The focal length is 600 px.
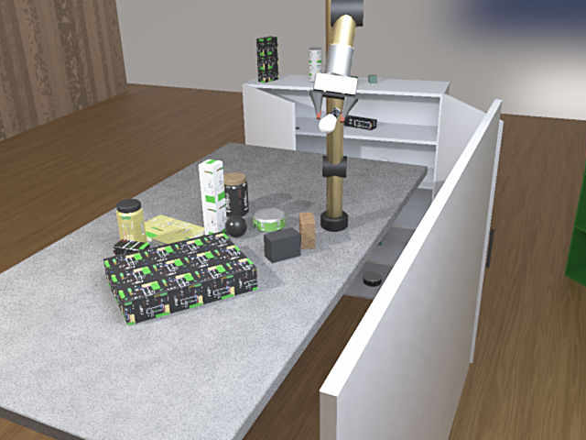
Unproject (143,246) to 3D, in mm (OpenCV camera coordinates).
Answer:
(-344, 60, 1378)

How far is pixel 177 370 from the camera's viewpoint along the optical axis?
1.054 m

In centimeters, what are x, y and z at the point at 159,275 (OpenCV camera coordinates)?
(-27.8, 11.5, 124.9)

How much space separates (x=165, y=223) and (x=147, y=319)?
17.42 inches

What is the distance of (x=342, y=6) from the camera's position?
3.578 ft

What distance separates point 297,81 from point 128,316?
1547 mm

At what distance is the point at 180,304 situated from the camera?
122.0cm

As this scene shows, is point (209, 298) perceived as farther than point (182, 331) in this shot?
Yes

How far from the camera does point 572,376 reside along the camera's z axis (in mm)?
2180

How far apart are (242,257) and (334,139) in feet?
1.203

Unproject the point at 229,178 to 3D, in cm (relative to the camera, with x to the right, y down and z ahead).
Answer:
(-17.1, -11.2, 160.8)

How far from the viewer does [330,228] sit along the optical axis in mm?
1540

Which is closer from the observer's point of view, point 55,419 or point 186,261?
point 55,419

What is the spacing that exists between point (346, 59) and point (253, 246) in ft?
1.854

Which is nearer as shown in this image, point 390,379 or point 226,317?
point 390,379

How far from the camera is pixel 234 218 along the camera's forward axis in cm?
150.0

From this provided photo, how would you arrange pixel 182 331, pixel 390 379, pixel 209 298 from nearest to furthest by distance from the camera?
pixel 390 379 < pixel 182 331 < pixel 209 298

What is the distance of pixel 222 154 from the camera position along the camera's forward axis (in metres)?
2.134

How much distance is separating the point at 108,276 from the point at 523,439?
55.27 inches

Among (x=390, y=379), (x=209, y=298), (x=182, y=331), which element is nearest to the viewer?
(x=390, y=379)

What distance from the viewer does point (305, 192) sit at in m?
1.789

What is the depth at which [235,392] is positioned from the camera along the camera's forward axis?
1000 millimetres

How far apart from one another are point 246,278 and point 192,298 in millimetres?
122
